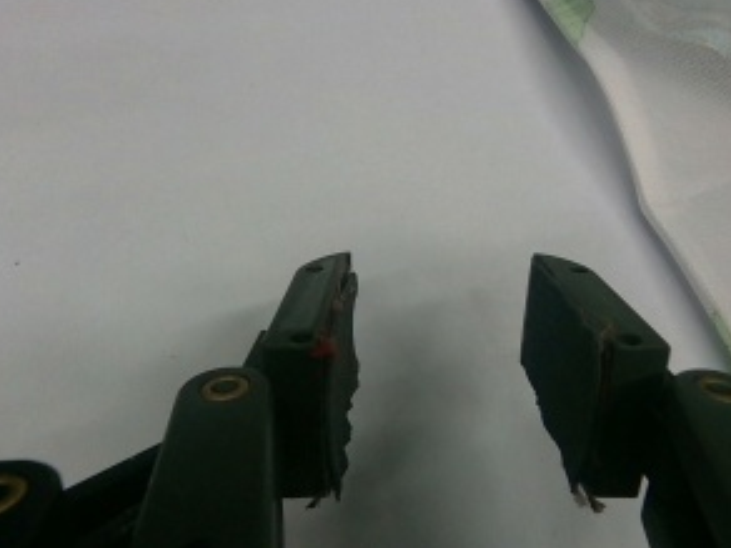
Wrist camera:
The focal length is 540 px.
Between the surface at (81,399) and the surface at (531,133), the one that comes first in depth is the surface at (81,399).
Between the surface at (76,329) and the surface at (526,201), the distance is 12.2 cm.
The z-distance from the camera to the surface at (526,201) is 15.2 cm.
The surface at (374,299) is at a depth of 13.8 cm.
